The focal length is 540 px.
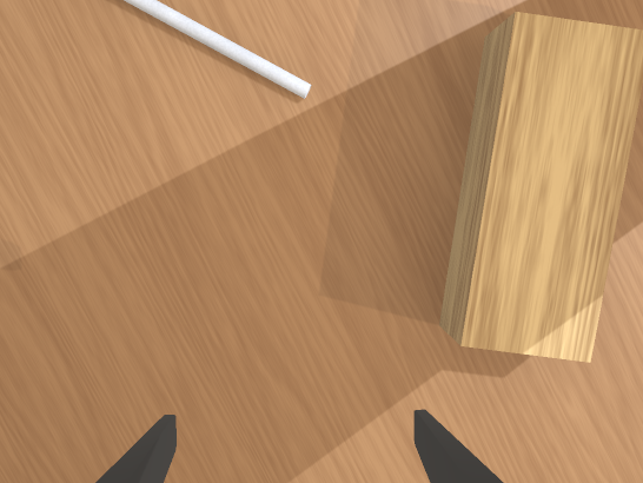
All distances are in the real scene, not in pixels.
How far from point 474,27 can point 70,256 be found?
7.25 inches

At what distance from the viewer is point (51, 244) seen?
0.705 feet

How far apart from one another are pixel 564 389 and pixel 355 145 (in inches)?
5.28

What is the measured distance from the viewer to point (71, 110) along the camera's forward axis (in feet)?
0.69

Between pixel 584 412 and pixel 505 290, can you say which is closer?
pixel 505 290

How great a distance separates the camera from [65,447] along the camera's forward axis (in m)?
0.22

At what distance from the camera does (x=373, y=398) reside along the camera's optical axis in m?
0.23

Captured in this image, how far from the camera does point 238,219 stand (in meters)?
0.22

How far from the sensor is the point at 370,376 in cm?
22.5

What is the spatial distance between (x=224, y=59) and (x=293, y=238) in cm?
7.5

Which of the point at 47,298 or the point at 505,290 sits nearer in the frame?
the point at 505,290

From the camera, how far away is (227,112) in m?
0.21

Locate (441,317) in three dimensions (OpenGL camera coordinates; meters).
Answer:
(0.049, -0.031, -0.223)

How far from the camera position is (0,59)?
208 mm

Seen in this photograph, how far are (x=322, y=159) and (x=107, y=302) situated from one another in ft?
0.34

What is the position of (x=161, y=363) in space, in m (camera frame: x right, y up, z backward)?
(-0.066, -0.050, -0.221)

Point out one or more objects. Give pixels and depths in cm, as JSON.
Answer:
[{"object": "block", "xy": [543, 185], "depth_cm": 19.0}]
